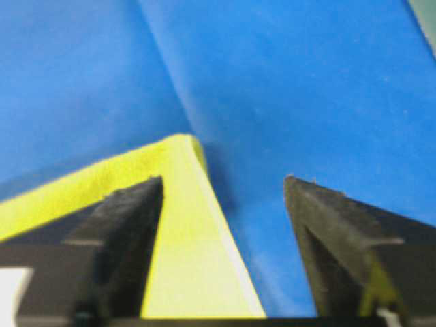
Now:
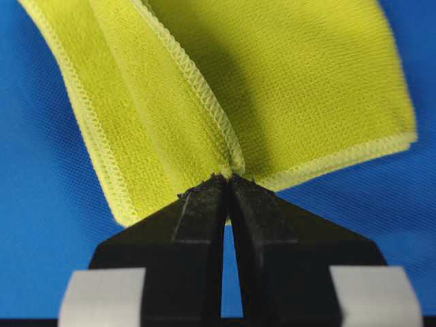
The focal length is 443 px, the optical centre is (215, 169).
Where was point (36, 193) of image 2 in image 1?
out of view
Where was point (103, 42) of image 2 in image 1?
out of view
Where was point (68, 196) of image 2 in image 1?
out of view
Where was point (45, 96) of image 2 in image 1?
out of view
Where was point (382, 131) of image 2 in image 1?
out of view
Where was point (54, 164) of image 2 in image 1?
out of view
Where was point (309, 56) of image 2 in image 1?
out of view
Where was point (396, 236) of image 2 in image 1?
out of view
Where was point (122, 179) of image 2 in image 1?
out of view
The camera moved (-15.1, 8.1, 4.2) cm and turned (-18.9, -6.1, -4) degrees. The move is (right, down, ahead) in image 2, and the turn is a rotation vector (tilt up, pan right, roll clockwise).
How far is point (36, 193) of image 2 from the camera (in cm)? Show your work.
Match in image 1: out of view, so can't triangulate
Estimated depth ≈ 22.8 cm
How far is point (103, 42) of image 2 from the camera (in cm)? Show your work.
Match in image 1: out of view, so can't triangulate
Estimated depth ≈ 19.1 cm
